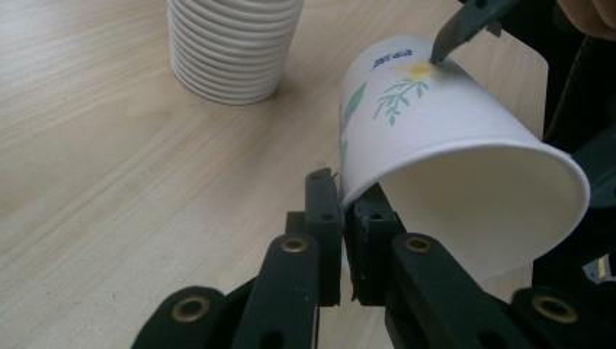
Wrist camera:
The depth gap between point (455, 134) and the farther point (208, 114) is 4.5 in.
Along the camera's viewing axis, point (427, 26) is 14.2 in out.
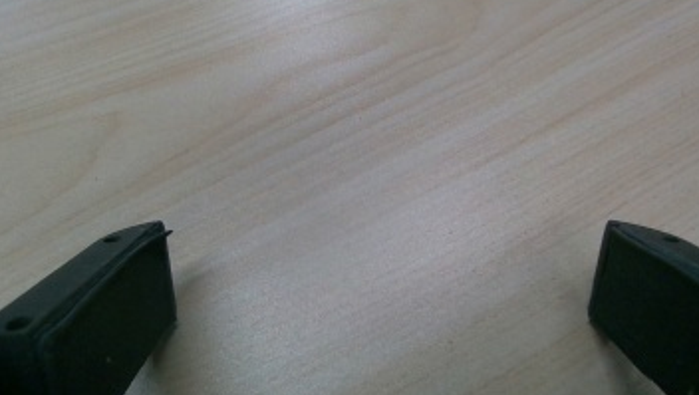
The depth gap between point (684, 344) and the farther point (555, 145) is 2.2 in.
Along the camera's viewing axis, point (590, 22) is 5.8 in out.
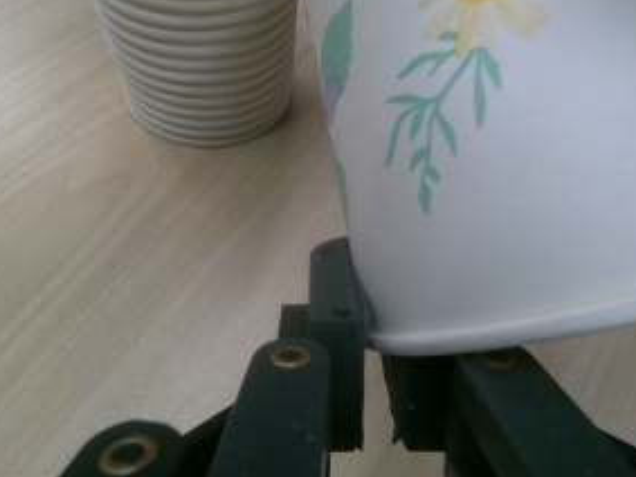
The depth gap between point (360, 201) and the farther point (25, 75) is 4.8 in.
Along the camera's viewing axis, point (322, 419) is 2.3 in out.
